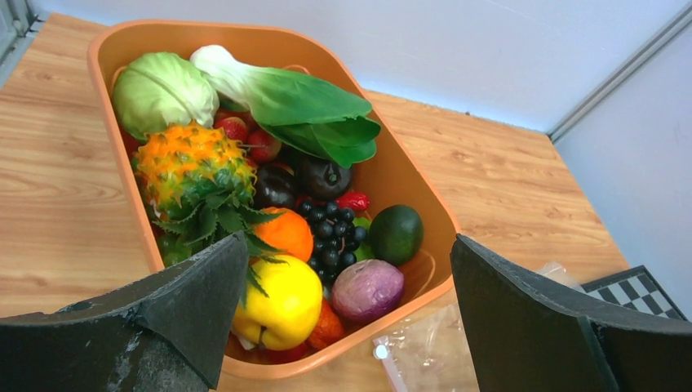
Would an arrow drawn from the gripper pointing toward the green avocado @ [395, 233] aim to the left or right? Right.
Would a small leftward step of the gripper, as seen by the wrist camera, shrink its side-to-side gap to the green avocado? No.
